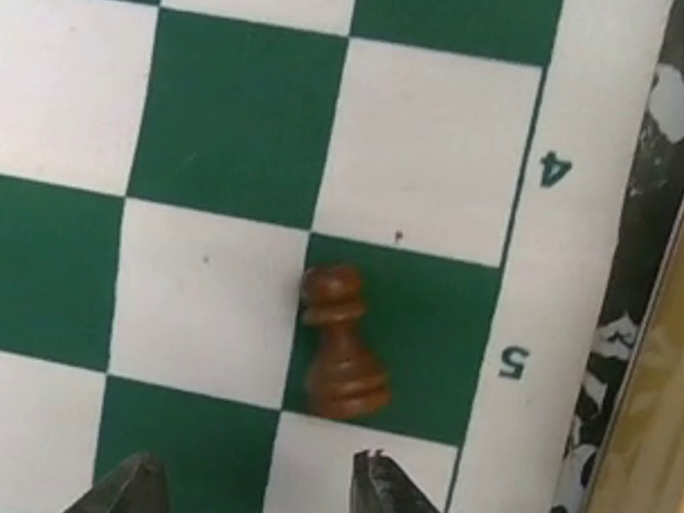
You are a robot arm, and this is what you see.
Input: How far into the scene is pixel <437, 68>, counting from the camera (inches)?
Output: approx. 7.3 in
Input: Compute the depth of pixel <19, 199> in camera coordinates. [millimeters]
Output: approx. 197 mm
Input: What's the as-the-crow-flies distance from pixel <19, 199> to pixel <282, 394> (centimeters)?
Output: approx. 6.6 cm
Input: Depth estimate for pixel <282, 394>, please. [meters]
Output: approx. 0.194 m
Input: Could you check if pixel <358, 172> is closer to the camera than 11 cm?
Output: no
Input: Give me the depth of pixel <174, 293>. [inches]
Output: approx. 7.7 in
